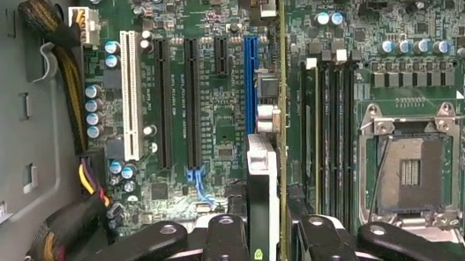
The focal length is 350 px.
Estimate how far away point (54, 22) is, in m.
0.172
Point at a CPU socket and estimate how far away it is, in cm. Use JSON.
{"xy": [413, 174], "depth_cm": 25.4}
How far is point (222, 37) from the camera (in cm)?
23.4
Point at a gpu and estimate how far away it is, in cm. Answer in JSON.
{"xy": [263, 196], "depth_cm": 12.9}
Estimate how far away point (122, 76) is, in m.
0.229
